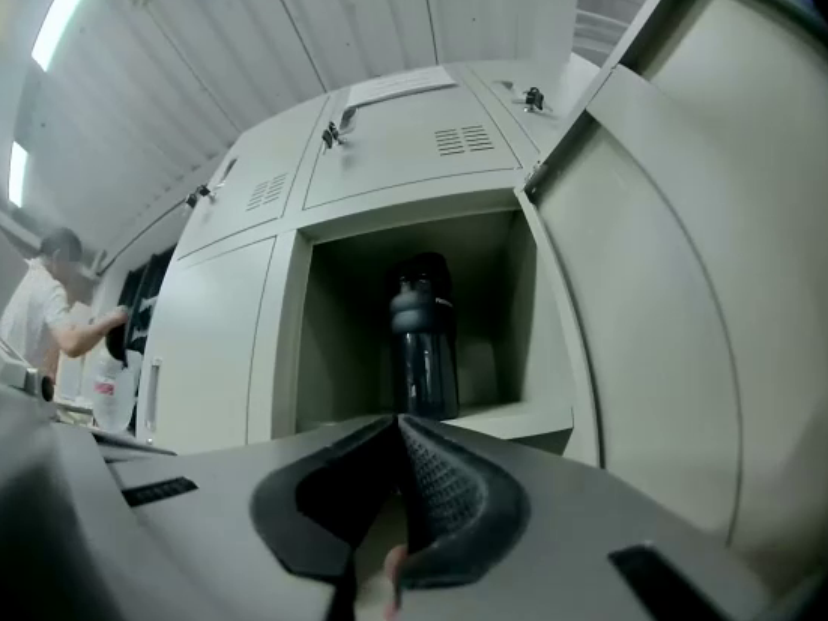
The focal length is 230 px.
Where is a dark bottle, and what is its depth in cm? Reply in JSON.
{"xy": [426, 343], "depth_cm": 24.8}
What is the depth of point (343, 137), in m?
0.320
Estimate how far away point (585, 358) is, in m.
0.137
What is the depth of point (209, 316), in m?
0.244
